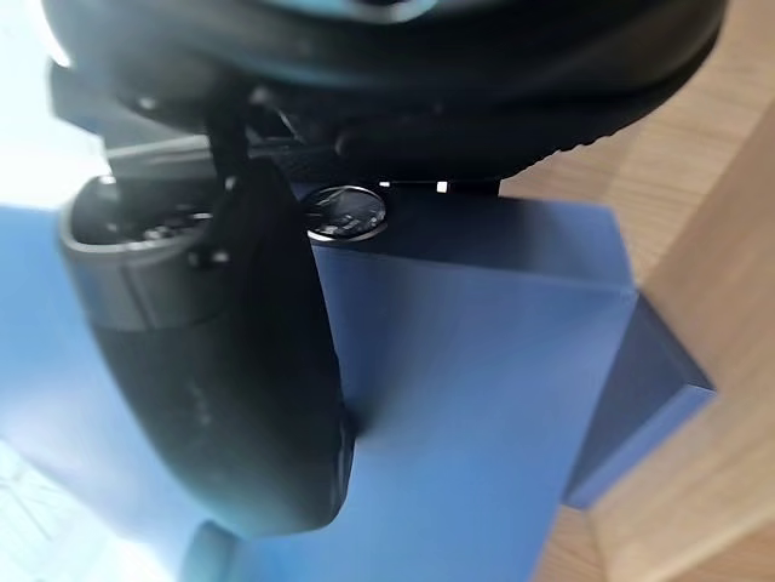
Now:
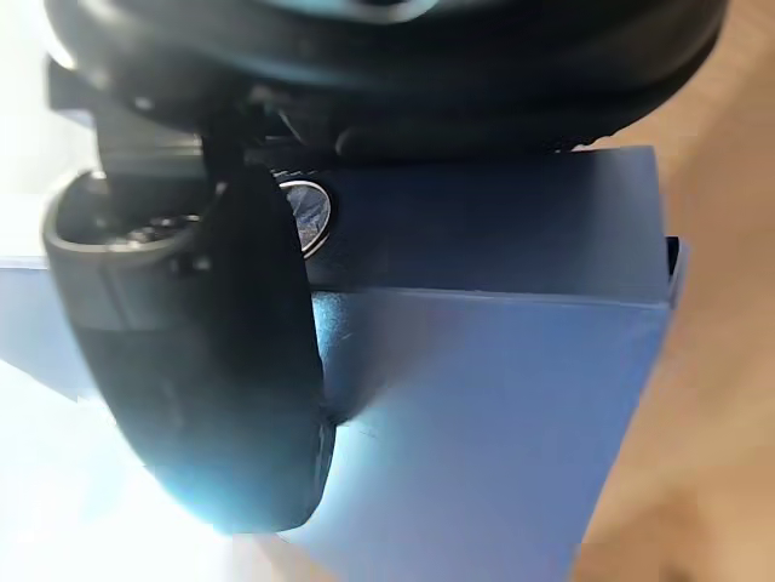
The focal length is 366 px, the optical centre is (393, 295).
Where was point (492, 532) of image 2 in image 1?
out of view
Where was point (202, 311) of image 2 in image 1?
on the gripper
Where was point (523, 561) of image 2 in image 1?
out of view
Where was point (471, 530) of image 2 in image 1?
out of view
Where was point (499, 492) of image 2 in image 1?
out of view
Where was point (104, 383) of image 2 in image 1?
on the gripper
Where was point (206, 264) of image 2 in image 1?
on the gripper
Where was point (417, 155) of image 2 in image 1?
on the gripper
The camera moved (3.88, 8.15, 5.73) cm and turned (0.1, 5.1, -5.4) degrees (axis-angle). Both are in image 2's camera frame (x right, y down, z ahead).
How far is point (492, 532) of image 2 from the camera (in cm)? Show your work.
In image 1: out of view, so can't triangulate
Depth ~ 11.4 cm
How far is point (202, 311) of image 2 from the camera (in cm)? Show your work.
In image 1: it moves with the camera, so can't triangulate
Depth ~ 4.2 cm
